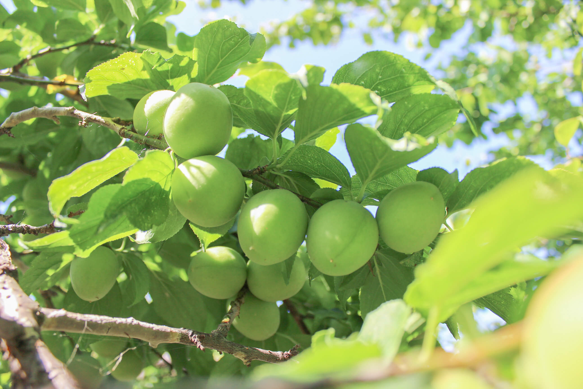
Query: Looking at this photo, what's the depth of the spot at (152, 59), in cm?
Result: 29.6
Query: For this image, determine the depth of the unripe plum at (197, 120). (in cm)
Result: 26.6
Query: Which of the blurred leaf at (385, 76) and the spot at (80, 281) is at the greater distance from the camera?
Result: spot at (80, 281)
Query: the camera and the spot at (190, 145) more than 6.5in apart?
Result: Yes.
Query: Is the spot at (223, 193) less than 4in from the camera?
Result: No.
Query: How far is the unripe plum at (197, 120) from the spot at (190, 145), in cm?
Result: 1.2
